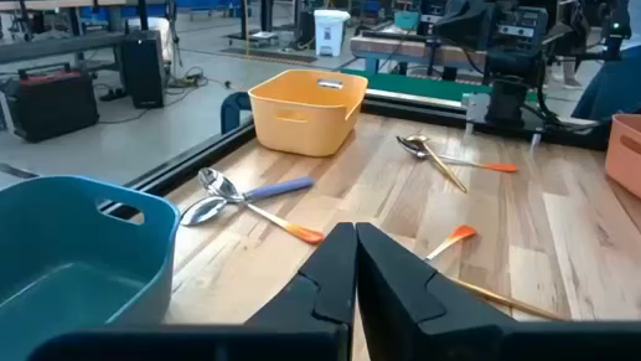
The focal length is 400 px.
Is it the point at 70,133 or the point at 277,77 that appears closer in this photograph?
the point at 277,77

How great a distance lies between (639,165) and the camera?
0.473 metres

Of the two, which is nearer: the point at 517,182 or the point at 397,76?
the point at 517,182

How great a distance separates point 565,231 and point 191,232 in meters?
0.389

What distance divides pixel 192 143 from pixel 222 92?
129.3 centimetres

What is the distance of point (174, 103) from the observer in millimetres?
3515

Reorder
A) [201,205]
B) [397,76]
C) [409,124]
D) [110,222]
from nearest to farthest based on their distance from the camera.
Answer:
[110,222] → [201,205] → [409,124] → [397,76]

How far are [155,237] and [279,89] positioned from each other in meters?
0.424

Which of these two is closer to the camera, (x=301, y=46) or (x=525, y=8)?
(x=525, y=8)

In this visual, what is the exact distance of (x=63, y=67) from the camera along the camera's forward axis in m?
2.924

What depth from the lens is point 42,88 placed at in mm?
2578

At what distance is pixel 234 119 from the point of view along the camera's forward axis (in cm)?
68.8

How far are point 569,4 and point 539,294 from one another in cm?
50.1

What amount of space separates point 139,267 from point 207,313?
0.220 ft

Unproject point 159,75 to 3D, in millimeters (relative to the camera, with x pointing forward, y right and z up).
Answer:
(3371, -1367, 894)

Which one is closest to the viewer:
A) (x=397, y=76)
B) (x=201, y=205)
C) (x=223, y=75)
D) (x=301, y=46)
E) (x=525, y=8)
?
(x=201, y=205)

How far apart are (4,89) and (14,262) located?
2998 millimetres

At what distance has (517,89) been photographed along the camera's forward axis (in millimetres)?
657

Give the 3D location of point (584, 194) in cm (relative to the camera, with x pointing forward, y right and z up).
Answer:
(50.5, 33.4, -1.7)

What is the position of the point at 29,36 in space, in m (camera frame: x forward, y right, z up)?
(2.978, -2.205, 1.088)

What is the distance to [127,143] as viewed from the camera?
2.714 metres

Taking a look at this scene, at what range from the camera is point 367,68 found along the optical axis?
1.785 meters

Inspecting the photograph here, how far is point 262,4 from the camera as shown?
17.514 ft
